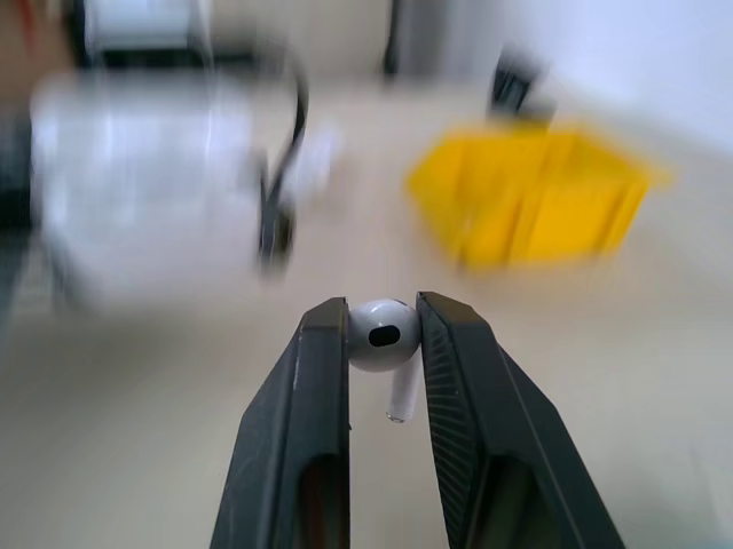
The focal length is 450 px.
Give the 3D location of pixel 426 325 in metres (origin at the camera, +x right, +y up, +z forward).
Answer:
(0.013, -0.010, 0.090)

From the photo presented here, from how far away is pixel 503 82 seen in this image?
1.979ft

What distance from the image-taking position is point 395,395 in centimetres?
11.6

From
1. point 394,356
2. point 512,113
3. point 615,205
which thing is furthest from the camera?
point 512,113

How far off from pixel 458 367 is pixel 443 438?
13 millimetres

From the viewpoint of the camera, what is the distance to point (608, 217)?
0.342m

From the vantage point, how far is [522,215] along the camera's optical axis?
32.4 cm

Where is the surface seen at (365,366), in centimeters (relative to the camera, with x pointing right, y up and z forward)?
(0.1, -1.9, 9.7)

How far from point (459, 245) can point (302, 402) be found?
290 mm

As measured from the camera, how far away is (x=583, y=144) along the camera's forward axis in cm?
39.3

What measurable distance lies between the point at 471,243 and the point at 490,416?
0.929 ft

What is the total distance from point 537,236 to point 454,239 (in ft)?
0.206

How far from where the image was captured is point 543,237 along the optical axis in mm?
342

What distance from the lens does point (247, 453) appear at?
0.200 ft

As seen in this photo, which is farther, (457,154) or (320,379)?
(457,154)

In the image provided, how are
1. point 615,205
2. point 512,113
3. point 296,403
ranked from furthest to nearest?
point 512,113 → point 615,205 → point 296,403

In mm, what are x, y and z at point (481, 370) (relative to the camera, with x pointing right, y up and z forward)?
(18, -14, 68)

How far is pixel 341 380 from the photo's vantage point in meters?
0.066

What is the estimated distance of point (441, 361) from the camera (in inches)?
2.96

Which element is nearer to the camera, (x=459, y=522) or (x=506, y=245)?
(x=459, y=522)

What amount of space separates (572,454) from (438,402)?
2.2 cm

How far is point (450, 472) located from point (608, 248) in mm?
352

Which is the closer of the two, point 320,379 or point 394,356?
point 320,379
